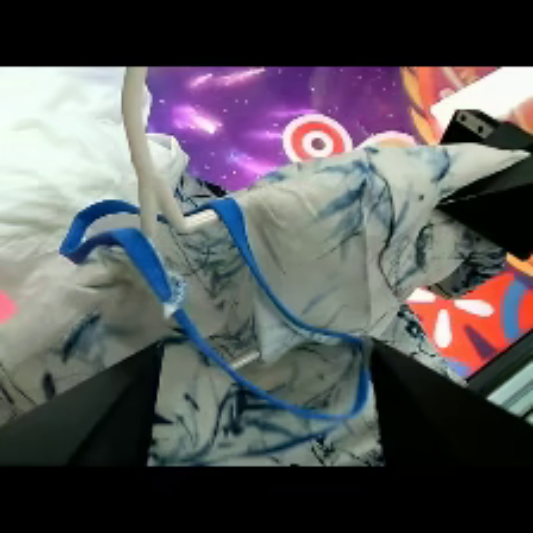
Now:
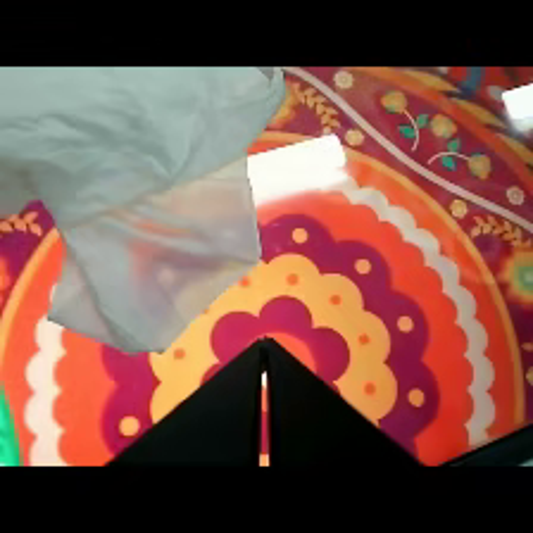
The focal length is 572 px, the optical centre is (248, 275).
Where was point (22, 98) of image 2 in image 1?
out of view
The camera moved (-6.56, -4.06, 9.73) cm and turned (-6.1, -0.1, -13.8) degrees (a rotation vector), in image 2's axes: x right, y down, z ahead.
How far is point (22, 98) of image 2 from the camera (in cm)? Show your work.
Same point in image 1: out of view, so can't triangulate
Depth by eye: about 45.0 cm
